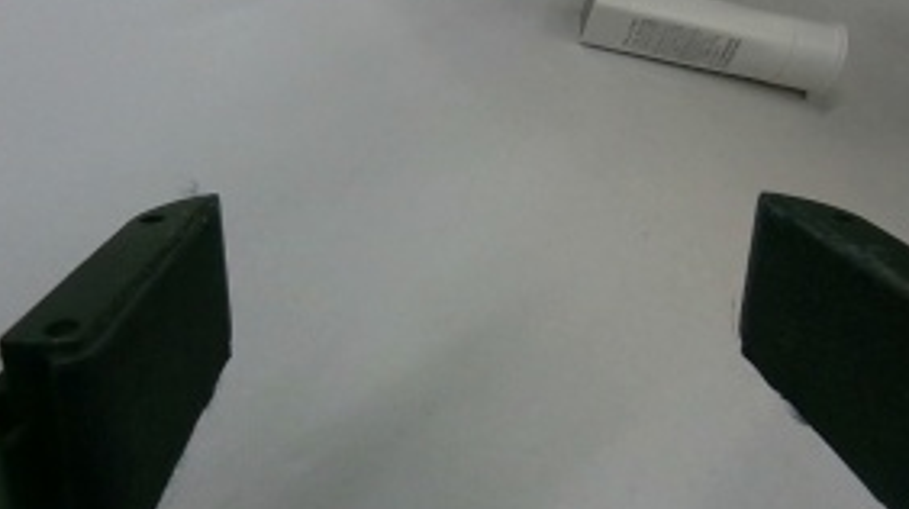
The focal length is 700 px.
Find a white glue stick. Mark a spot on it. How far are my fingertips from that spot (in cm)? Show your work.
Where the fingertips would meet: pixel (491, 230), depth ≈ 11.4 cm
White glue stick: pixel (646, 20), depth ≈ 24.2 cm
Ahead = object depth - fingertip depth = 24.2 - 11.4 = 12.8 cm
Right of the fingertips ≈ 6.5 cm
Down from the fingertips ≈ -6.4 cm
Distance = sqrt(ahead^2 + right^2 + down^2) = sqrt(12.8^2 + 6.5^2 + (-6.4)^2) = 15.7 cm
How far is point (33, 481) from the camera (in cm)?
6.3
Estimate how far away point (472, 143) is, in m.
0.21
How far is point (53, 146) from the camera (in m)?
0.18
